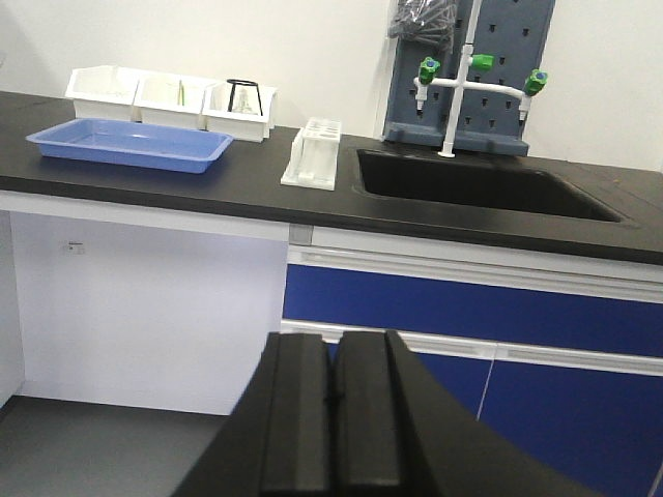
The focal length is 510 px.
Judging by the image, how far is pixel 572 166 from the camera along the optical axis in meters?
1.45

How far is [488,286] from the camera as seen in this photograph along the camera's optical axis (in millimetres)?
873

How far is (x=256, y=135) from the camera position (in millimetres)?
1242

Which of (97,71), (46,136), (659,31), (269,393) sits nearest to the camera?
(269,393)

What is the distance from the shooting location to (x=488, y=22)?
4.500 feet

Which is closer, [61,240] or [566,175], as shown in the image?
[61,240]

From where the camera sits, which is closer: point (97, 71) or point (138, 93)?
point (138, 93)

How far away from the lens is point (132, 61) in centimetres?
143.6

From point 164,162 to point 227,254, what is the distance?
13.79 inches

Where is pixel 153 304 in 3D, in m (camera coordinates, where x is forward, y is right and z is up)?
(1.260, -0.427, -0.178)

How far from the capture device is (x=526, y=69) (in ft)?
4.64

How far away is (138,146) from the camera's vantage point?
43.09 inches

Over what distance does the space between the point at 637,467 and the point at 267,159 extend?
95.7 centimetres

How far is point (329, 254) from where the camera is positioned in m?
0.85

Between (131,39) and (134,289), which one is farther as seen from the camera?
(131,39)

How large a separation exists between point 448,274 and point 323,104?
786 mm

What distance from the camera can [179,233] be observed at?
1.19 meters

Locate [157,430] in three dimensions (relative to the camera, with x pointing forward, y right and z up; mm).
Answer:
(1335, -440, -510)

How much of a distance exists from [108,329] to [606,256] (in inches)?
43.78

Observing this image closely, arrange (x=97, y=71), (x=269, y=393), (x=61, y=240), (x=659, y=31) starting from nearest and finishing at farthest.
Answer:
1. (x=269, y=393)
2. (x=61, y=240)
3. (x=97, y=71)
4. (x=659, y=31)

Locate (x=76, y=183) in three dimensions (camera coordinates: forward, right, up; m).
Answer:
(0.804, -0.392, 0.075)

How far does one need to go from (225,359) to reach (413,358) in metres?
1.27

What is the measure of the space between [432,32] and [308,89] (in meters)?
0.37
